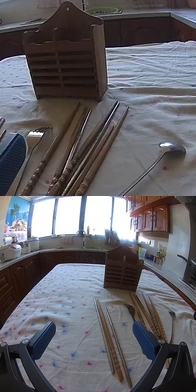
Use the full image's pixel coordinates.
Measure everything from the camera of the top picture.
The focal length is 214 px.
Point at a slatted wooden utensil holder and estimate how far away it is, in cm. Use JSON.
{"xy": [67, 61], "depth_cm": 37.6}
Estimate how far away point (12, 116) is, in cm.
35.0
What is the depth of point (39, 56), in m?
0.383
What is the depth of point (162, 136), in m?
0.275
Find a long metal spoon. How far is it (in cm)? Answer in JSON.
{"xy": [129, 185], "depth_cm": 20.0}
